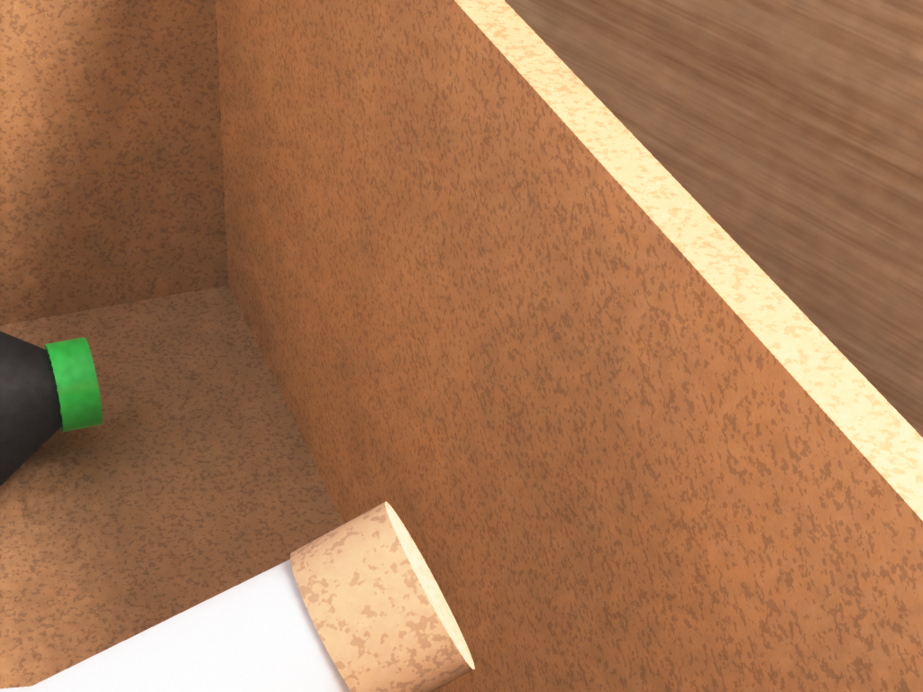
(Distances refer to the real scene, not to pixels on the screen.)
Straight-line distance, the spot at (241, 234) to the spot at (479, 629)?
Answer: 23.0 centimetres
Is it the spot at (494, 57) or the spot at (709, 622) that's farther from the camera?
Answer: the spot at (494, 57)
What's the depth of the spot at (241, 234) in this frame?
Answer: 57.9 centimetres
